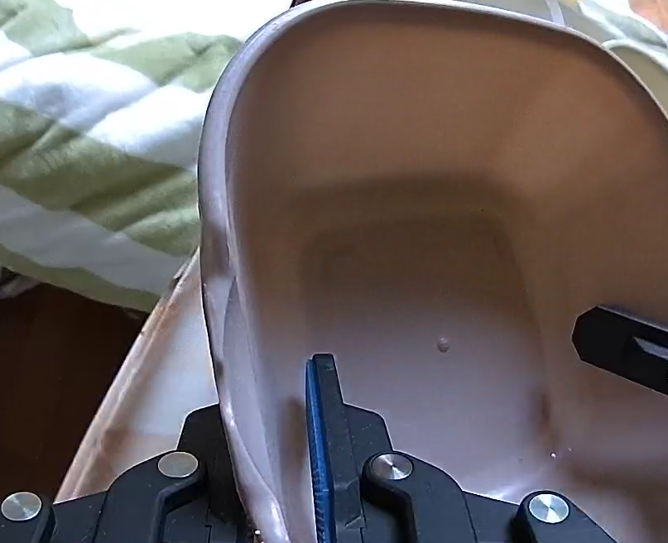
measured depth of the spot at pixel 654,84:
22.8 cm
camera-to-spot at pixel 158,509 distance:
6.7 cm
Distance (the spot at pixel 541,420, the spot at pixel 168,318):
13.8 cm
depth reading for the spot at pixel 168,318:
15.5 cm
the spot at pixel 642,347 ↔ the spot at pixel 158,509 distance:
14.3 cm
